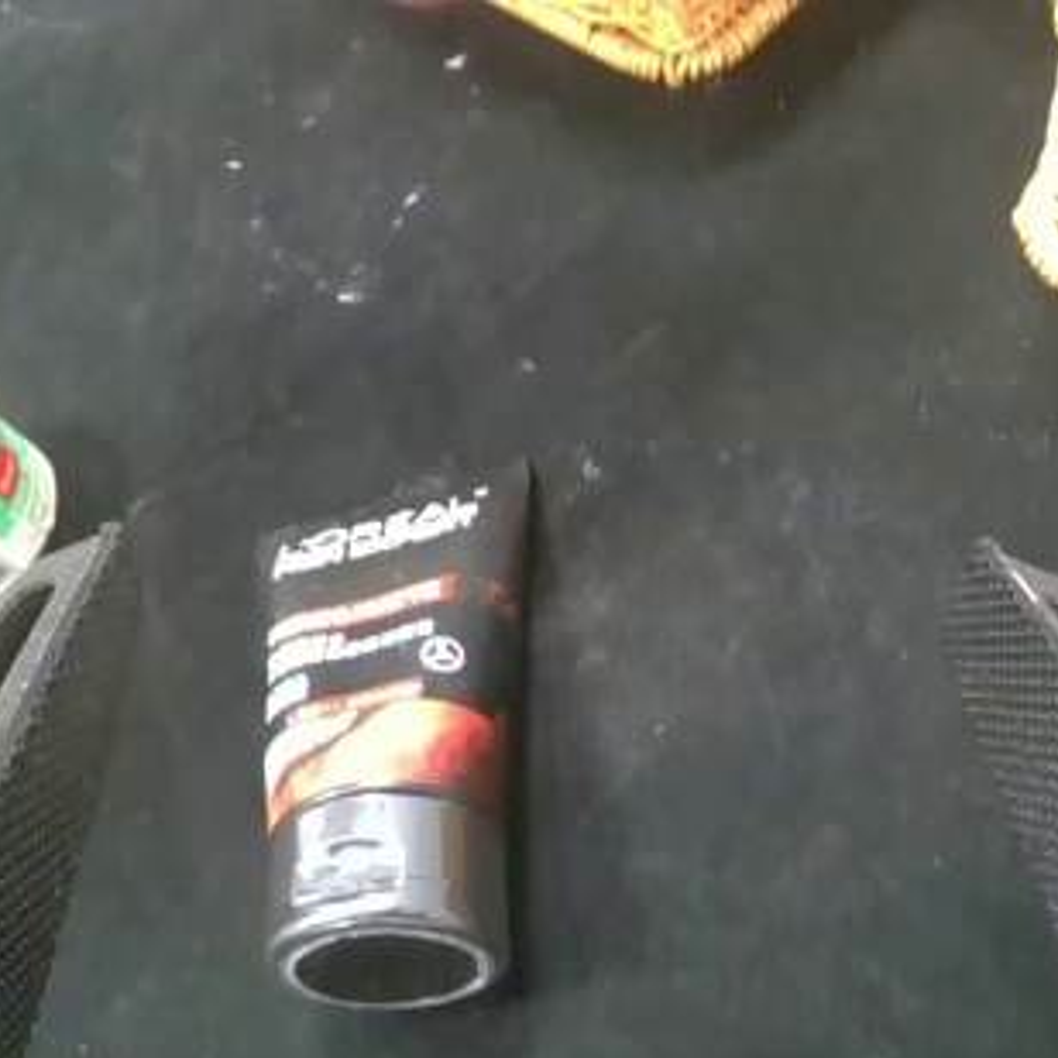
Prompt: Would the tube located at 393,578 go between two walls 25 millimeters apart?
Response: No

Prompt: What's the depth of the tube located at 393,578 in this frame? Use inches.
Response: 10.3 inches

